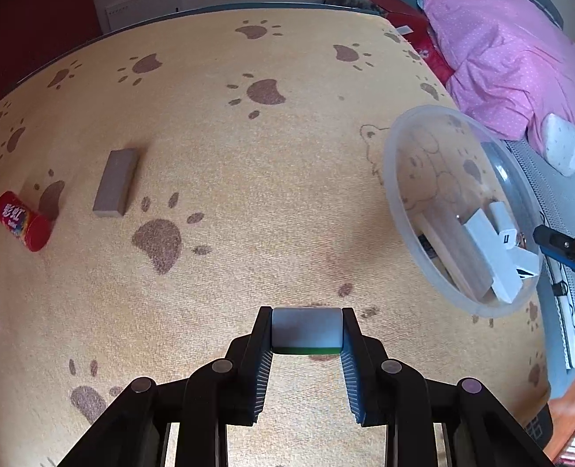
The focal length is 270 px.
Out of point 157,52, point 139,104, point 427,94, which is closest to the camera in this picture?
point 139,104

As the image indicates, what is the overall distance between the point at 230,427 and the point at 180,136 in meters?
0.245

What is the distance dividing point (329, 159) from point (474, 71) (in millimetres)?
1079

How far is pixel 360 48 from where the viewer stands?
1.014 feet

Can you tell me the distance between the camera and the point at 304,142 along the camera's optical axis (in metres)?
0.239

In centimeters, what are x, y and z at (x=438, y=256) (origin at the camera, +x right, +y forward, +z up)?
(13.5, 21.7, -2.0)

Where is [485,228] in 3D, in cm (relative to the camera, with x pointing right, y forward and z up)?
(17.5, 19.4, 0.6)

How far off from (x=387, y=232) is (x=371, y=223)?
1.7 cm

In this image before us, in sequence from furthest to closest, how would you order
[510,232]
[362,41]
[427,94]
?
[362,41] > [427,94] > [510,232]

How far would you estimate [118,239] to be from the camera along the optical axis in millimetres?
190

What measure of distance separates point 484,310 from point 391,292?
84 mm

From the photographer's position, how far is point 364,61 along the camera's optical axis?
298 mm

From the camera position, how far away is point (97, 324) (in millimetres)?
167

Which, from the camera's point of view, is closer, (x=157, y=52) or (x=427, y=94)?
(x=157, y=52)

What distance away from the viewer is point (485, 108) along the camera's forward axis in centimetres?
80.1

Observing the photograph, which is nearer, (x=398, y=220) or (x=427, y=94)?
(x=398, y=220)

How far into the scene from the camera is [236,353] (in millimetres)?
89

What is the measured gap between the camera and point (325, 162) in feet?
0.768

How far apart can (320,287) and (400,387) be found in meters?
0.135

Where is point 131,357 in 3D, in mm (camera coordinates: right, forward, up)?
(-119, 164, -91)

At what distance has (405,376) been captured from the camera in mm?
68

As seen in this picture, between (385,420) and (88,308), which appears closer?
(385,420)
